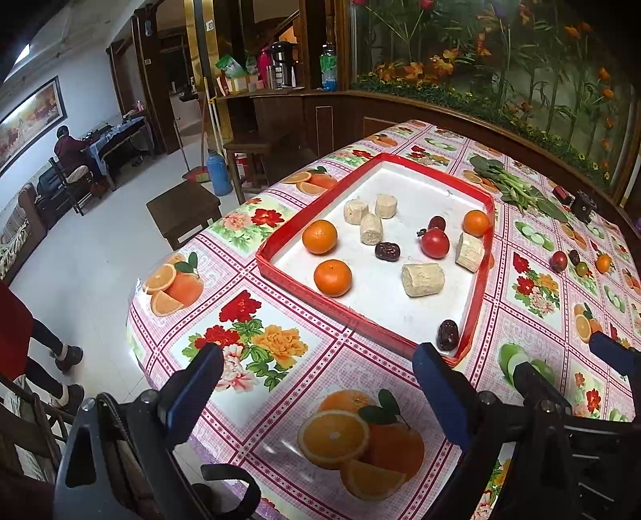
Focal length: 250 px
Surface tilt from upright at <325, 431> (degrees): 86
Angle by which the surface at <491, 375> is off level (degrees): 0
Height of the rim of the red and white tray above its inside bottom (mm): 27
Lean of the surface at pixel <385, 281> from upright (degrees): 88
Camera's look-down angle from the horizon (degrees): 45
